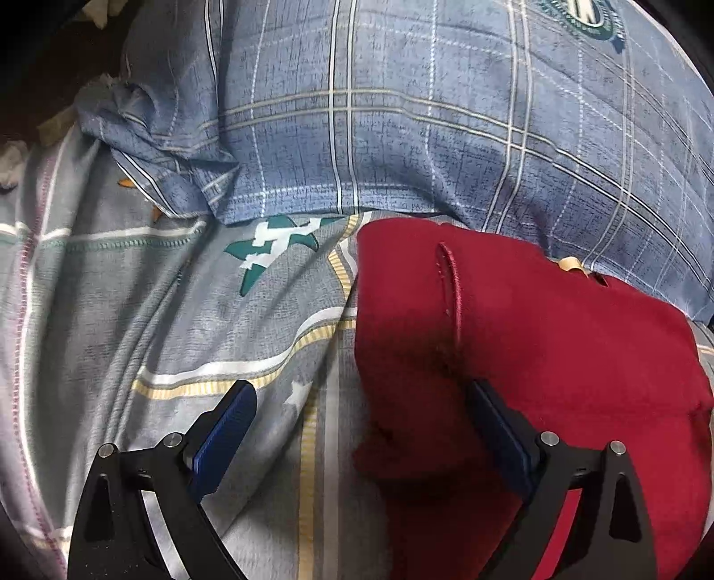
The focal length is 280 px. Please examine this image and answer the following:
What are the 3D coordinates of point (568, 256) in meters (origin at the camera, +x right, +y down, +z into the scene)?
(0.224, -0.051, 0.234)

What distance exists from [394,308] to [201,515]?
0.11m

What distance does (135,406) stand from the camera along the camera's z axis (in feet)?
0.38

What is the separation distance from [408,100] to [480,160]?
7.4 cm

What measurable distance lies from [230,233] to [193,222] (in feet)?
0.12

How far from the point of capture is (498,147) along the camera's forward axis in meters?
0.18

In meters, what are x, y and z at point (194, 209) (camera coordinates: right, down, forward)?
(-0.143, -0.083, 0.209)

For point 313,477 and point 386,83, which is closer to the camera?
point 313,477

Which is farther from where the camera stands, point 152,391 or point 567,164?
point 567,164

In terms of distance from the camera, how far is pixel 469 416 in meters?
0.10

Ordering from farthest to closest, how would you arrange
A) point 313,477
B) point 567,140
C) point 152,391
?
1. point 567,140
2. point 152,391
3. point 313,477

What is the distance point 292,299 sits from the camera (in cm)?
16.6

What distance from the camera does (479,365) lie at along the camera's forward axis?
11.4 centimetres

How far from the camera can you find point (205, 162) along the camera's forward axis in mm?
198

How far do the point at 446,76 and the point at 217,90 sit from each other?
0.621ft

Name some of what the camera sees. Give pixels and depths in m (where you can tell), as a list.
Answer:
- tan label (569, 266)
- dark red folded garment (536, 339)
- grey bed sheet (156, 312): 0.155 m
- blue plaid pillow (446, 134): 0.183 m

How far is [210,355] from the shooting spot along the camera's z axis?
138 mm

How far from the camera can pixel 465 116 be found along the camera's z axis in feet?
0.57
